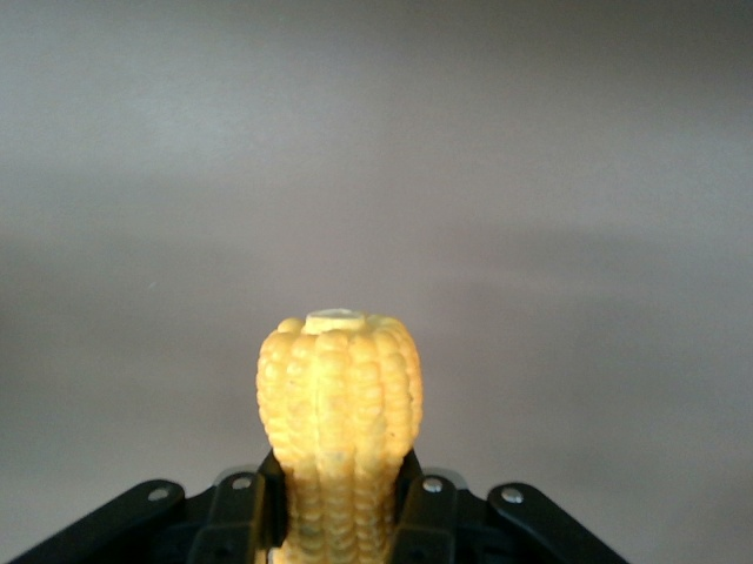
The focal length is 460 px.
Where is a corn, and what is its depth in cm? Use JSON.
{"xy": [338, 376], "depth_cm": 11.4}
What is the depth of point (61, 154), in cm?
36.7
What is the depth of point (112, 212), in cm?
37.4
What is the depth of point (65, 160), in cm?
36.8
